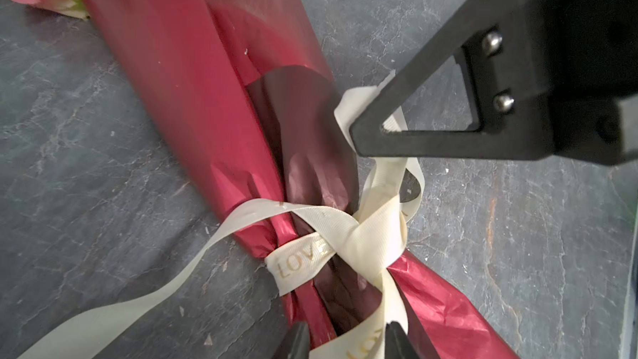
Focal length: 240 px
How far must you still advance to be level with the knot near (355, 237)?
Roughly 4.1 centimetres ahead of the tips.

Where does the knot near (355, 237) sit laterally compared with the fingertips?
Something like 0.6 centimetres to the right.

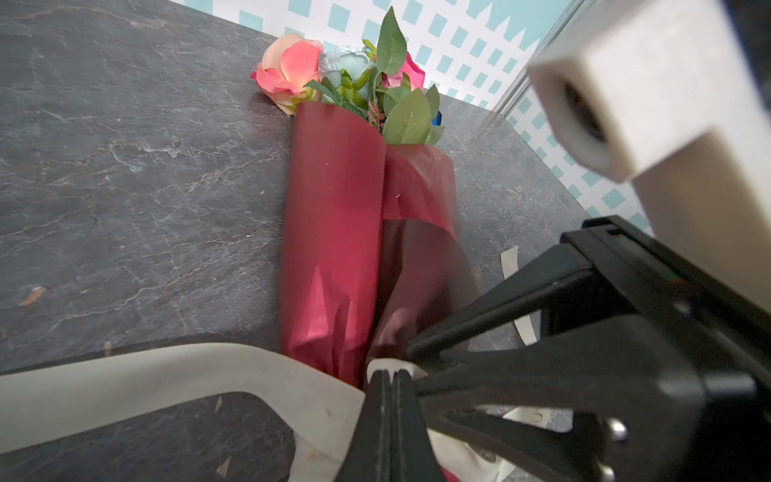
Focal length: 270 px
How far must you still advance to be level with the flat cream fabric ribbon near (167, 375)?
Roughly 1.7 centimetres ahead of the tips.

Where does the flat cream fabric ribbon near (167, 375) sit laterally compared with the fingertips?
Something like 9.4 centimetres to the left.

